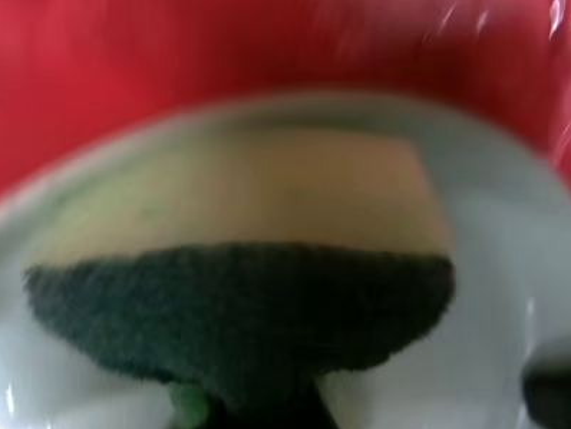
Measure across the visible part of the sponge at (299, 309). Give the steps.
Actual span ≈ 9.3 cm
Opposite edges: (32, 309), (445, 309)
Span in the image = 445 − 32 = 413 px
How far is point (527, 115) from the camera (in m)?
0.117
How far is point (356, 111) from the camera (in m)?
0.097
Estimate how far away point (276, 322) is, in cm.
8.9
